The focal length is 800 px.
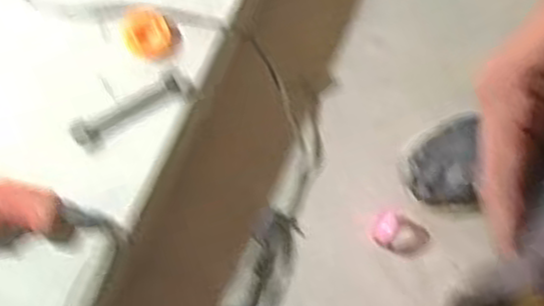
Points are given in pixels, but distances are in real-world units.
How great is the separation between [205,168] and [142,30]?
25.9 cm

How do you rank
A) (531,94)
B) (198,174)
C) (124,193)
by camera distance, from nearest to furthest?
1. (531,94)
2. (124,193)
3. (198,174)

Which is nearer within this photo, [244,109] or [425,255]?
[425,255]

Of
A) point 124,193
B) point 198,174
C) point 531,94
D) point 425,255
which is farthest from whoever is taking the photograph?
point 198,174

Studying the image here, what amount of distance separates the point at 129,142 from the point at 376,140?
1.055 feet

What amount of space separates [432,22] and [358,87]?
0.136 meters

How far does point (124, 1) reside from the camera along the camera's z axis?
95.0 centimetres

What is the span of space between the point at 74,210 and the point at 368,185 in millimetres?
370

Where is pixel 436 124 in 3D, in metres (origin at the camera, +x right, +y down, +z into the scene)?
(0.208, -0.036, 1.018)

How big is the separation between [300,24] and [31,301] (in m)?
0.475

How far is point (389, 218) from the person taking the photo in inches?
37.83

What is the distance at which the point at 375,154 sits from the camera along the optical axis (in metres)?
1.013

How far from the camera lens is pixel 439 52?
1.057 m

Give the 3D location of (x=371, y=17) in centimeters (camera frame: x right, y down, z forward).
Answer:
(13.3, -18.1, 107.5)

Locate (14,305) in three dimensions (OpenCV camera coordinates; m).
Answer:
(-0.271, 0.160, 0.829)

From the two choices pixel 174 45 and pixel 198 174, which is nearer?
pixel 174 45

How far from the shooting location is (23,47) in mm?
992

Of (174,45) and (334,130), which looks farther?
(334,130)

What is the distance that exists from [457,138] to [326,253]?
212 mm

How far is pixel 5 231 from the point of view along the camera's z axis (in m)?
0.827

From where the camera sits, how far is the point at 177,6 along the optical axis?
969mm

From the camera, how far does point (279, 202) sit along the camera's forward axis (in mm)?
995

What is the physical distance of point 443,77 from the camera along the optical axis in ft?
3.417
